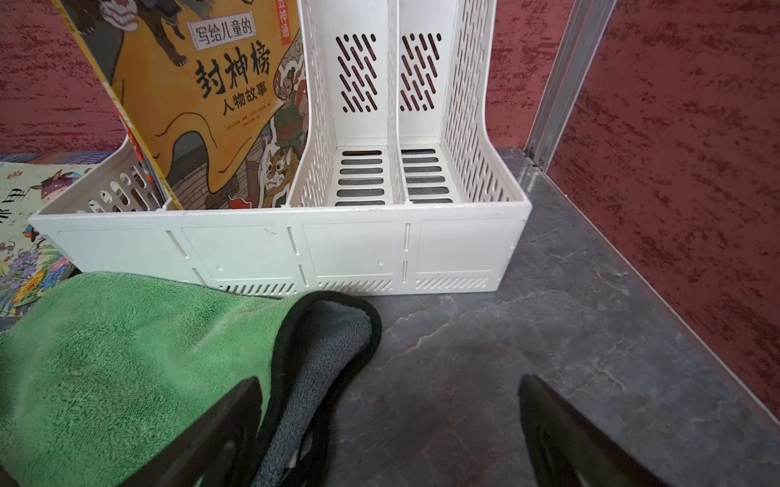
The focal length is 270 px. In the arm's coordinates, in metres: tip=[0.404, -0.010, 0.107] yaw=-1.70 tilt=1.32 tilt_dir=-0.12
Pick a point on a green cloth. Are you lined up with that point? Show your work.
Green cloth: pixel (150, 342)
Going straight down, the gripper lands at: (390, 466)
Gap right in the image ≈ -0.162 m
Gap up in the image ≈ 0.056 m
Image right, in the arm's axes = (cos(yaw), sin(yaw)) = (cos(-1.70), sin(-1.70)) = (-0.129, -0.992)
Image up, in the arm's axes = (-sin(yaw), cos(yaw)) = (0.992, -0.129)
Move = gap right × image right + gap up × image up = -0.162 × (-0.129, -0.992) + 0.056 × (0.992, -0.129) = (0.076, 0.153) m
New position = tip + move = (0.404, -0.010) + (0.076, 0.153) = (0.480, 0.143) m
Distance to move = √(0.076² + 0.153²) = 0.171 m
Lined up (within 0.02 m)? 0.171 ≥ 0.02, so no
